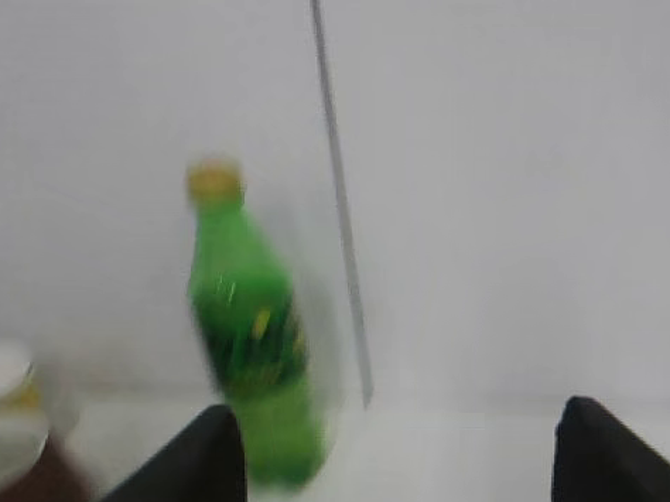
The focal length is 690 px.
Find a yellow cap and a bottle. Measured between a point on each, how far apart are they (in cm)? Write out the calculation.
Yellow cap: at (215, 177), depth ≈ 35.3 cm
Bottle: at (241, 286), depth ≈ 36.3 cm
Difference across the image ≈ 5.6 cm
Depth difference = 36.3 − 35.3 = 1.0 cm
Distance = √(difference across the image² + depth difference²) = √(5.6² + 1.0²) = 5.7 cm
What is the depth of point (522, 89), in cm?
38.5
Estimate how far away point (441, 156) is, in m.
0.416
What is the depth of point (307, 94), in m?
0.407
